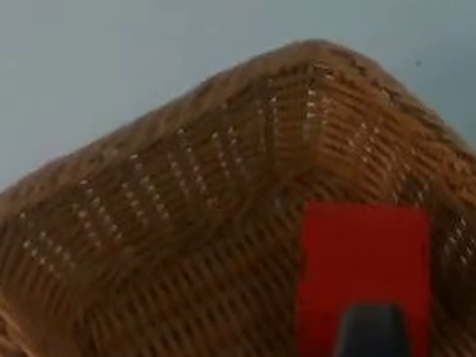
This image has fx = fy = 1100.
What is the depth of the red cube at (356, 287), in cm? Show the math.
Real span ≈ 4.9 cm
Edge pixels: (298, 287), (430, 287)
Span in the image = 430 − 298 = 132 px
Depth = focal length × real span / span in the image = 1100 × 4.9 / 132 = 40.8 cm
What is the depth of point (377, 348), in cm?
10.4
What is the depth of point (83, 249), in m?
0.460
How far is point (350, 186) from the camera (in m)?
0.500
